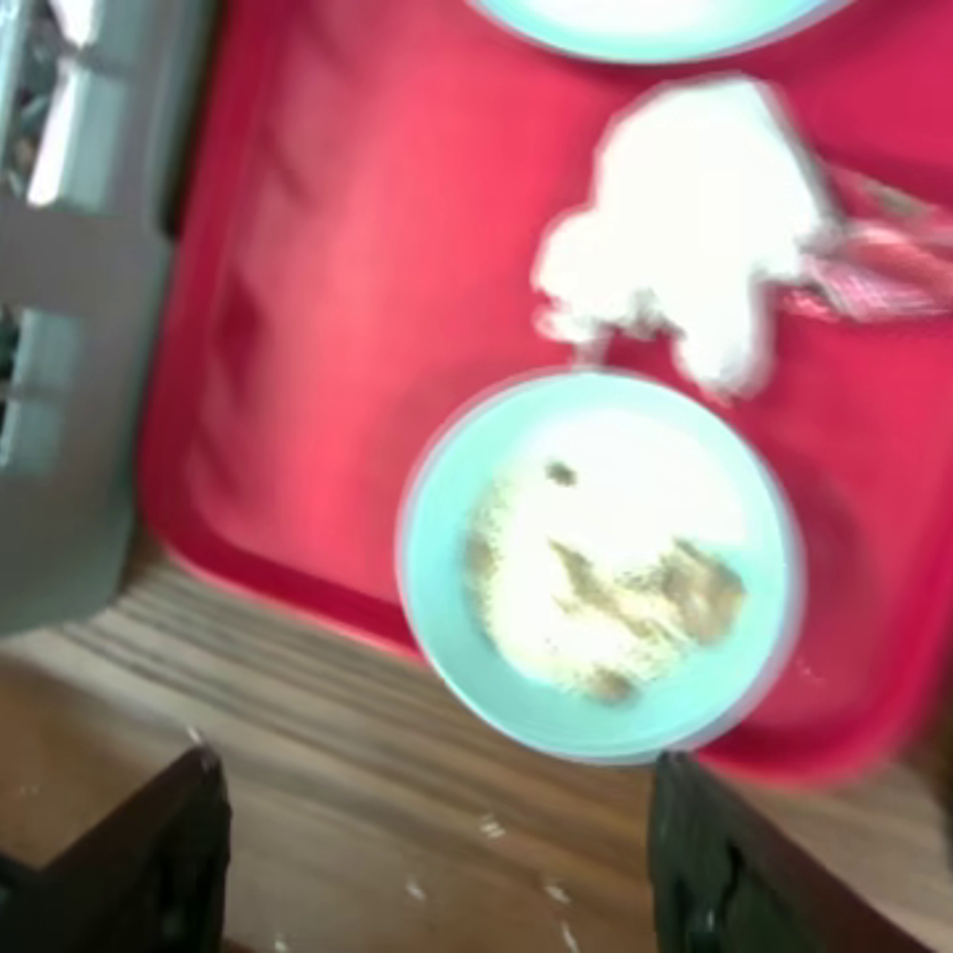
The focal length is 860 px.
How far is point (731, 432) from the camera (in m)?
0.290
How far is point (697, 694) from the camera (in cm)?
28.8
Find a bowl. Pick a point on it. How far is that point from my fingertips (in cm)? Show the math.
Where the fingertips would meet: at (435, 788), depth ≈ 9.5 cm
Bowl: at (694, 702), depth ≈ 28.8 cm
Ahead = object depth - fingertip depth = 28.8 - 9.5 = 19.3 cm
Right of the fingertips ≈ 8.7 cm
Down from the fingertips ≈ 4.2 cm
Distance = √(ahead² + right² + down²) = √(19.3² + 8.7² + 4.2²) = 21.6 cm
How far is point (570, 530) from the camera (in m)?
0.301
